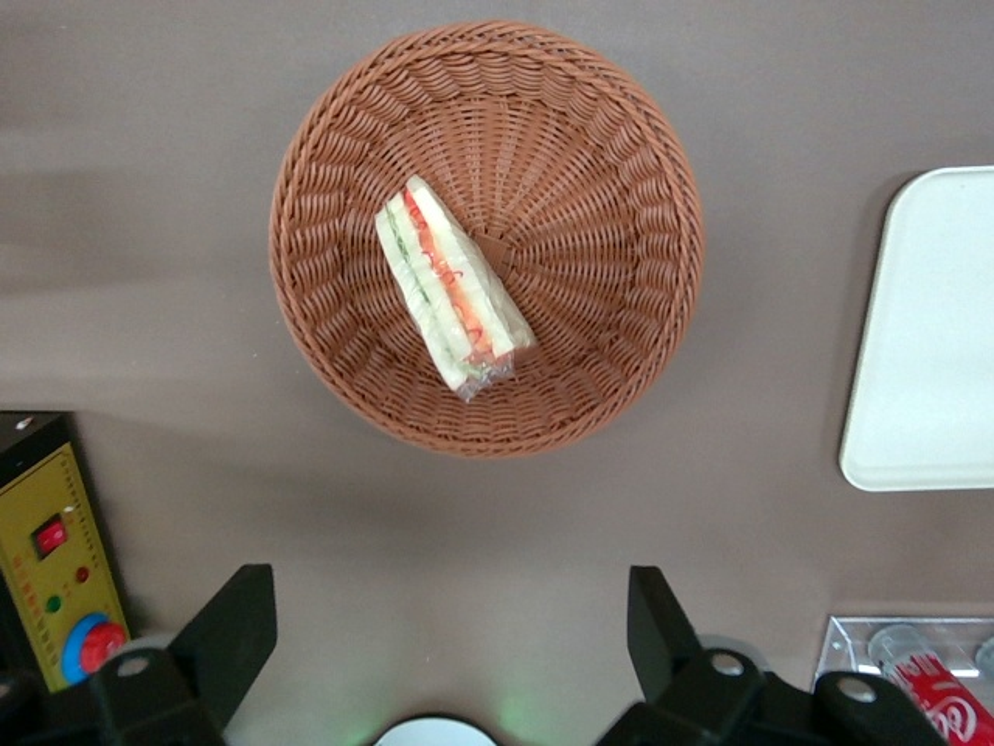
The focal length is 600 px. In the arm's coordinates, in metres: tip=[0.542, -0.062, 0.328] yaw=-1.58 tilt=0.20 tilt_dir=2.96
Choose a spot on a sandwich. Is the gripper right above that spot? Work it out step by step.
Sandwich: pixel (452, 303)
Spot straight below the gripper: (489, 346)
Gap right in the image ≈ -0.023 m
Gap up in the image ≈ 0.021 m
Image right, in the arm's axes = (cos(yaw), sin(yaw)) = (cos(-1.58), sin(-1.58)) = (-0.009, -1.000)
Image up, in the arm's axes = (-sin(yaw), cos(yaw)) = (1.000, -0.009)
Move = gap right × image right + gap up × image up = -0.023 × (-0.009, -1.000) + 0.021 × (1.000, -0.009) = (0.021, 0.023) m
Target = tip + move = (0.542, -0.062) + (0.021, 0.023) = (0.563, -0.039) m
Distance to move = √(0.021² + 0.023²) = 0.031 m
Lined up (within 0.02 m)? 0.031 ≥ 0.02, so no
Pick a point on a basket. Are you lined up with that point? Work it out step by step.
Basket: pixel (606, 187)
Spot straight below the gripper: (489, 346)
Gap right in the image ≈ 0.078 m
Gap up in the image ≈ 0.084 m
Image right, in the arm's axes = (cos(yaw), sin(yaw)) = (cos(-1.58), sin(-1.58)) = (-0.009, -1.000)
Image up, in the arm's axes = (-sin(yaw), cos(yaw)) = (1.000, -0.009)
Move = gap right × image right + gap up × image up = 0.078 × (-0.009, -1.000) + 0.084 × (1.000, -0.009) = (0.083, -0.079) m
Target = tip + move = (0.542, -0.062) + (0.083, -0.079) = (0.625, -0.141) m
Distance to move = √(0.083² + (-0.079)²) = 0.115 m
Lined up (within 0.02 m)? 0.115 ≥ 0.02, so no
